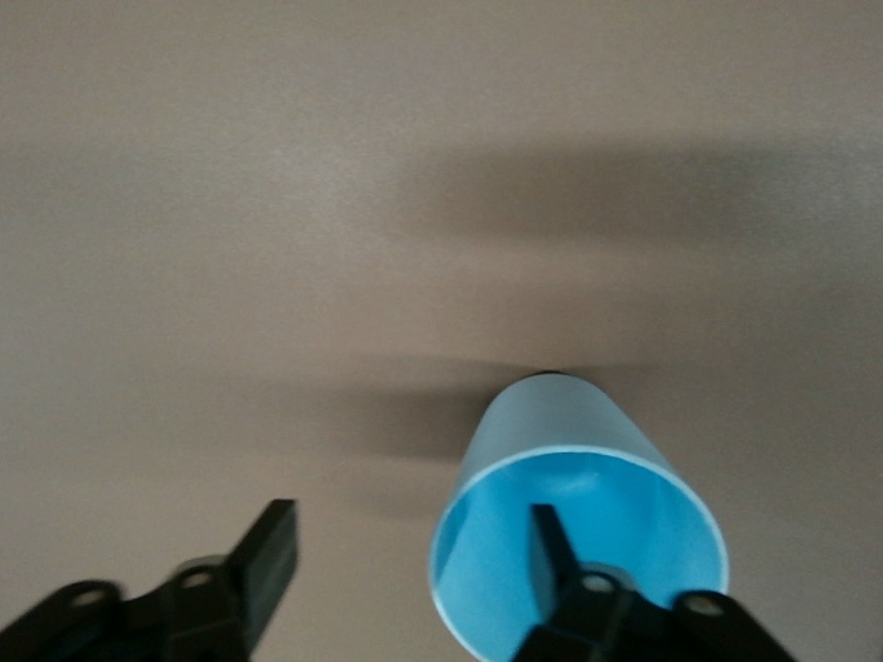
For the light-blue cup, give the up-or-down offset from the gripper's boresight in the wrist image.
Move 3.9 cm up.
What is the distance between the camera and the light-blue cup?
Close to 13.3 cm.
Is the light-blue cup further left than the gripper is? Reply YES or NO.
NO
